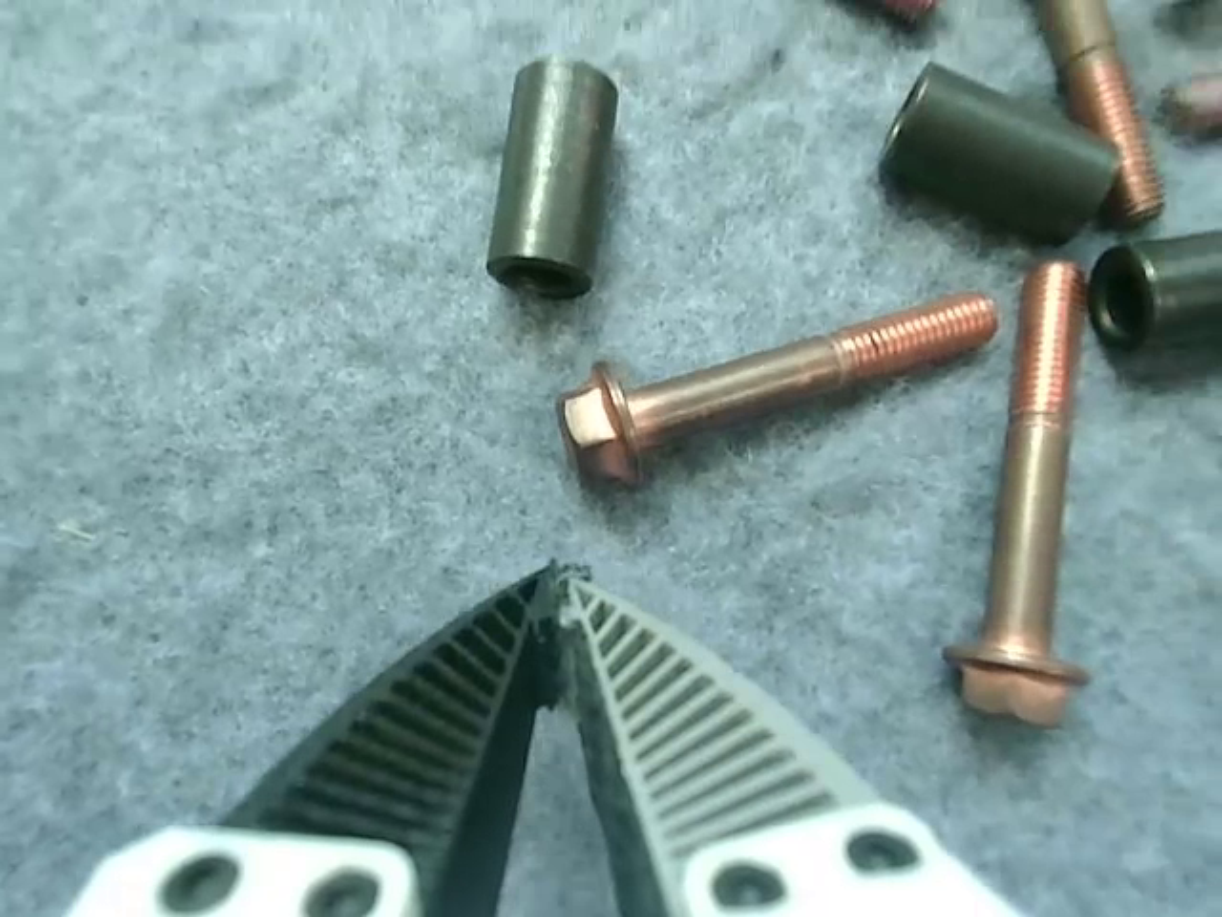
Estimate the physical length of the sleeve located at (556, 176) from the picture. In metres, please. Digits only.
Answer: 0.037
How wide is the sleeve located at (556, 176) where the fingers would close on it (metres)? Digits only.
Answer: 0.017
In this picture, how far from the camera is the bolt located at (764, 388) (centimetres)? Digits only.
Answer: 13.8
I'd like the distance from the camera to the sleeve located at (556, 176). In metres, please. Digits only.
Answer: 0.137
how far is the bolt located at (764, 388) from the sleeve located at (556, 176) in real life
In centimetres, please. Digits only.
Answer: 4.7
